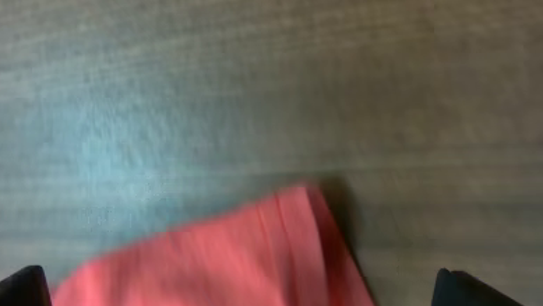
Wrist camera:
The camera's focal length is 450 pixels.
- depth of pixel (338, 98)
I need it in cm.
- 13.2 cm
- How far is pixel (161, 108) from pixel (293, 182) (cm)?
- 5.1 cm
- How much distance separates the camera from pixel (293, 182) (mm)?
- 138 mm
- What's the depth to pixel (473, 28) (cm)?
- 12.0 cm
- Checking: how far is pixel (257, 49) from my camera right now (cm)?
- 13.9 cm
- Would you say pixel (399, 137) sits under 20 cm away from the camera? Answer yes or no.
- yes
